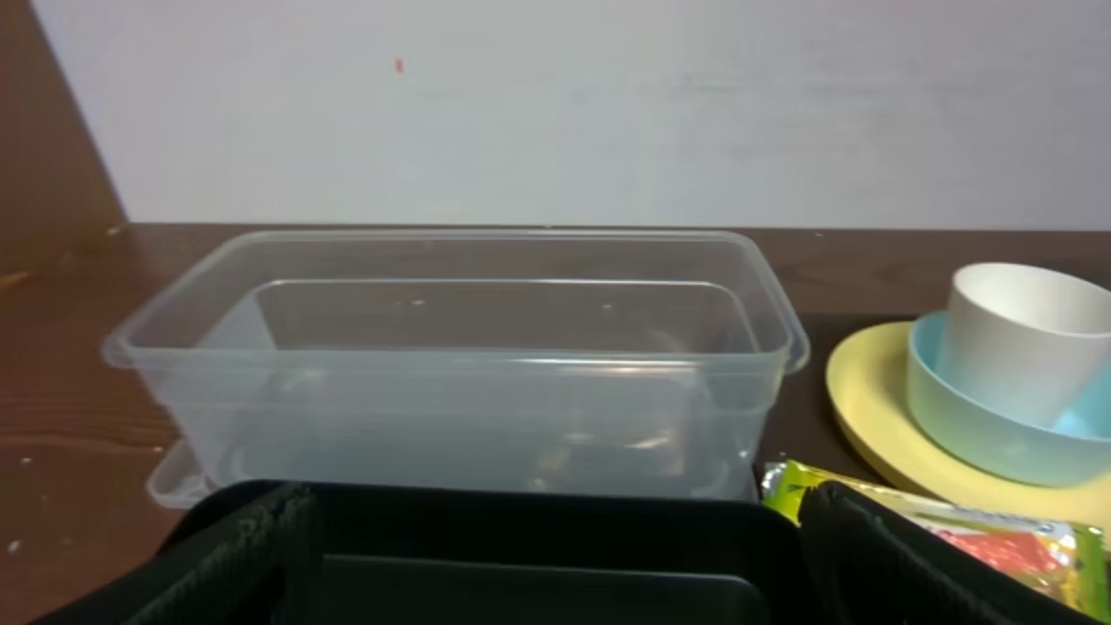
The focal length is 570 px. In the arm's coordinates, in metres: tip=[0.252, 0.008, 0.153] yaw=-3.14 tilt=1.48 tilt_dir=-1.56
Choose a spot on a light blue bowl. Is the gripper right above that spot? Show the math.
Light blue bowl: pixel (1059, 457)
Going straight down, the gripper lands: below the image
Offset right in the image ≈ 0.246 m
Offset up in the image ≈ 0.137 m
Image right, in the arm's axes = (cos(yaw), sin(yaw)) = (cos(-3.14), sin(-3.14)) = (-1.000, -0.002)
Image up, in the arm's axes = (-sin(yaw), cos(yaw)) = (0.002, -1.000)
Move = offset right × image right + offset up × image up = 0.246 × (-1.000, -0.002) + 0.137 × (0.002, -1.000) = (-0.246, -0.137) m
New position = tip + move = (0.252, 0.008) + (-0.246, -0.137) = (0.006, -0.129) m
Distance to move = √((-0.246)² + (-0.137)²) = 0.282 m
Lined up (within 0.02 m)? 0.282 ≥ 0.02, so no
